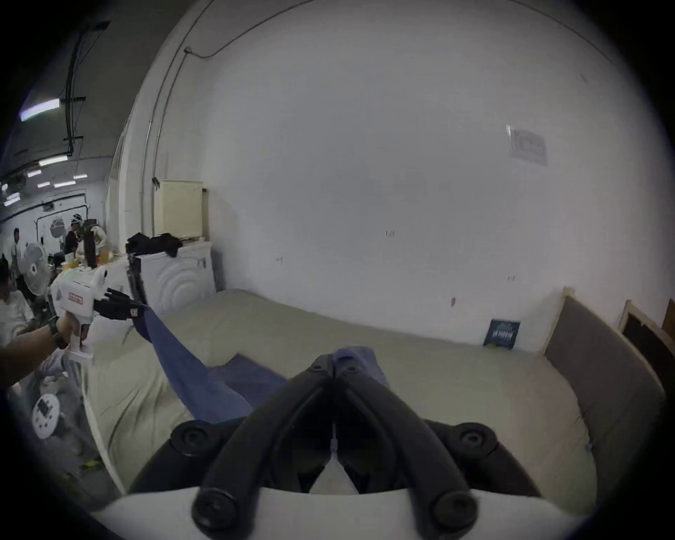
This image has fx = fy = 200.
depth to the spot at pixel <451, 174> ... 70.4 centimeters
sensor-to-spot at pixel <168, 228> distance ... 107.3 centimeters
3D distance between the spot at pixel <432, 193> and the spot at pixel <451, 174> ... 12.7 centimeters
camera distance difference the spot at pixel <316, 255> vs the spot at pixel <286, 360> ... 38.1 centimeters
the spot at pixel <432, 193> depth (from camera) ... 75.9 centimeters
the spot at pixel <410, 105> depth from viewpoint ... 68.6 centimeters
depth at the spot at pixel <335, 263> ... 102.1 centimeters
